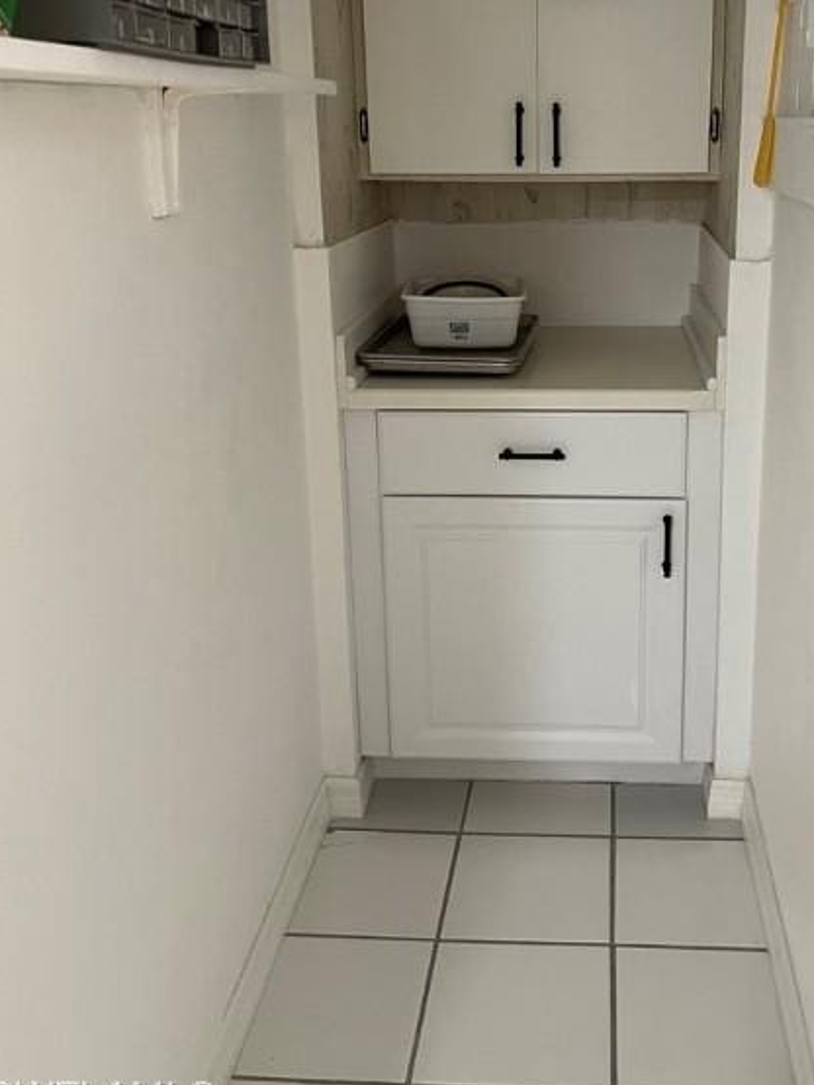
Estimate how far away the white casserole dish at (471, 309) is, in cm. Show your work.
Opposite edges: (404, 312), (523, 312)
Real size ≈ 23.7 cm
Size in pixels = 523 - 404 = 119 px
Focal length ≈ 1120 px
Distance = focal length · real size / size in pixels = 1120 · 23.7 / 119 = 223.1 cm
